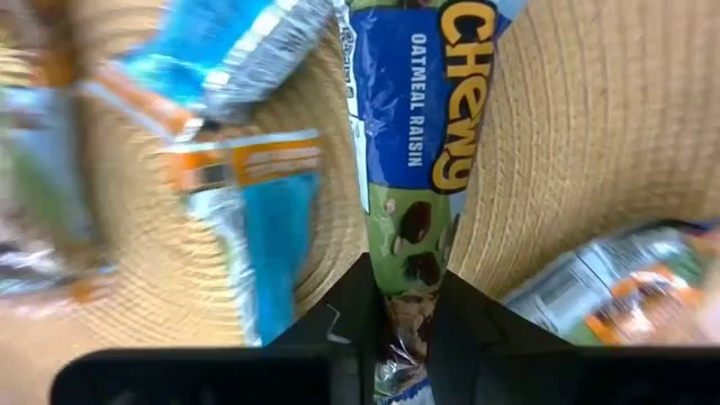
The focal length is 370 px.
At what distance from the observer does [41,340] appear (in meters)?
0.177

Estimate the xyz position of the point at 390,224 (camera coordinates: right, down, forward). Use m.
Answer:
(0.005, 0.003, 0.069)

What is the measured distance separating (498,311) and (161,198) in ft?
0.392

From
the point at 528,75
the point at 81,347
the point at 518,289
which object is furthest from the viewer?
the point at 81,347

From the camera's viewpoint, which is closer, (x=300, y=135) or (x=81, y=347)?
(x=300, y=135)

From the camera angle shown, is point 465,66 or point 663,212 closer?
point 465,66

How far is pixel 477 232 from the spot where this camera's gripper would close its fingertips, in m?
0.032

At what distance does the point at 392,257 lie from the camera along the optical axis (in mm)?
72

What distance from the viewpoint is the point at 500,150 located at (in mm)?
108

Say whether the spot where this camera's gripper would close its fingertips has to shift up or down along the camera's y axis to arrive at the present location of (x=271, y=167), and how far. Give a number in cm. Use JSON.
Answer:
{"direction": "up", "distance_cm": 3.0}

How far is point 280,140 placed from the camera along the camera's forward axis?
10.3 cm

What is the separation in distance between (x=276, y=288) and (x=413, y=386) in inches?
1.88

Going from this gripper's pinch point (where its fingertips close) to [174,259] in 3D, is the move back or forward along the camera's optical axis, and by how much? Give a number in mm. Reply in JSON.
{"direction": "forward", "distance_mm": 34}

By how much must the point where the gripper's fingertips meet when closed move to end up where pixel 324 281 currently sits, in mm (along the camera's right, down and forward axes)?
(-24, 8, 19)

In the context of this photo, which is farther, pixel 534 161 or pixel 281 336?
pixel 534 161

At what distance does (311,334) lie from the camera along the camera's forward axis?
6.1cm

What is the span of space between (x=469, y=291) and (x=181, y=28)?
9.0 centimetres

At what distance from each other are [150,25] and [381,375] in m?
0.117

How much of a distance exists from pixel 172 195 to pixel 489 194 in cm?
10.9

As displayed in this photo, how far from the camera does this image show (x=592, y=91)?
9.8 cm

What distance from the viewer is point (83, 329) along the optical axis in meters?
0.170

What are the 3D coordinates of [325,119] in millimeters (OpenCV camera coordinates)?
(-11, -26, 108)

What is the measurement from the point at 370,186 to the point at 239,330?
0.388ft

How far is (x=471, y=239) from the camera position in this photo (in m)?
0.122

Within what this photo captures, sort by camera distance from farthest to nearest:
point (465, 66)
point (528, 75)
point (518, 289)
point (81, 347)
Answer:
point (81, 347)
point (518, 289)
point (528, 75)
point (465, 66)

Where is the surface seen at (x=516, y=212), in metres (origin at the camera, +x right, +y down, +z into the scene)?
(0.049, 0.002, 0.116)

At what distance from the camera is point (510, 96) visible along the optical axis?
102 mm
